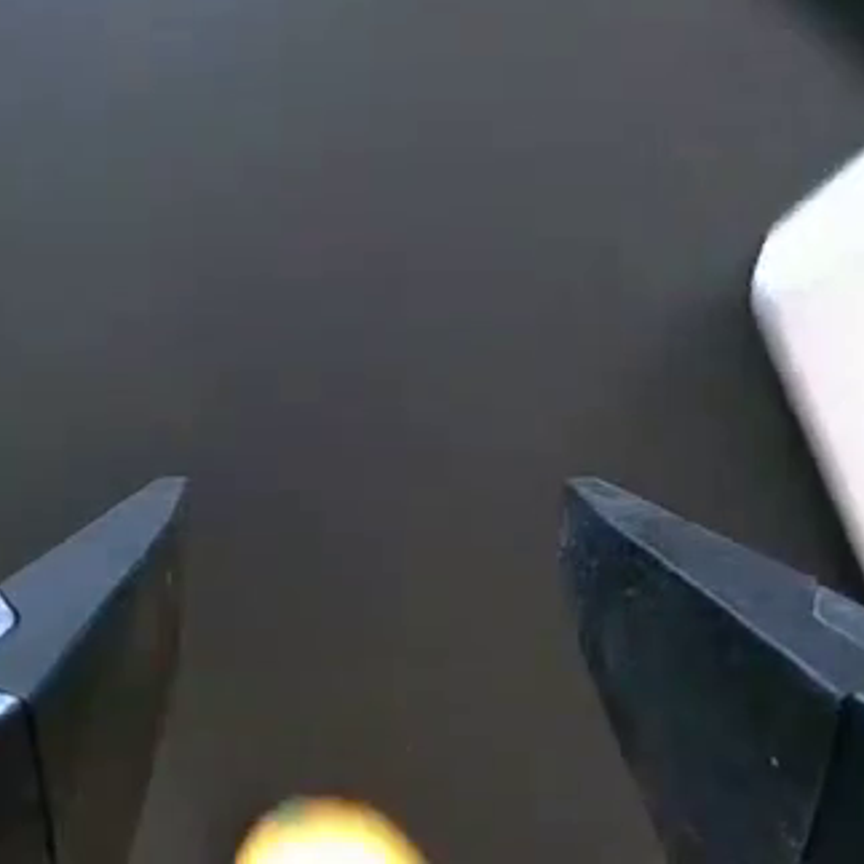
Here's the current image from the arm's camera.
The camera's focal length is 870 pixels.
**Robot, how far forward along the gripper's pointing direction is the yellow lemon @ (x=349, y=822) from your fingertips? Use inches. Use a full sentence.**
The forward offset of the yellow lemon @ (x=349, y=822) from the gripper's fingertips along the tool axis is 3.7in.

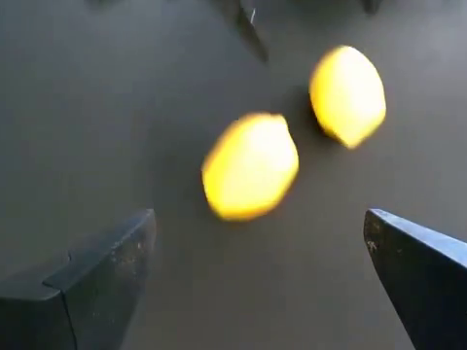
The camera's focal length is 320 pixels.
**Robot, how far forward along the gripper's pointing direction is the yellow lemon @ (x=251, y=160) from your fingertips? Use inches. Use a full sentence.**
The forward offset of the yellow lemon @ (x=251, y=160) from the gripper's fingertips along the tool axis is 3.5in.

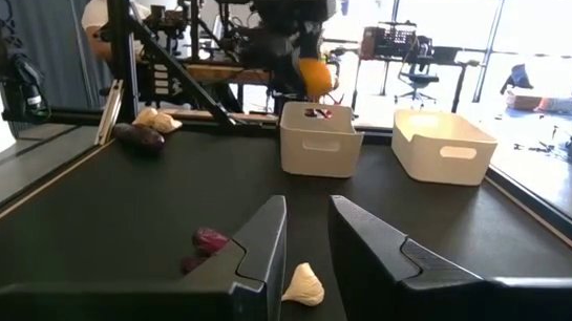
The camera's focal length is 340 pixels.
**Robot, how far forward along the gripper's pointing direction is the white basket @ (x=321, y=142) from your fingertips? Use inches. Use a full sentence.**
The forward offset of the white basket @ (x=321, y=142) from the gripper's fingertips along the tool axis is 16.7in.

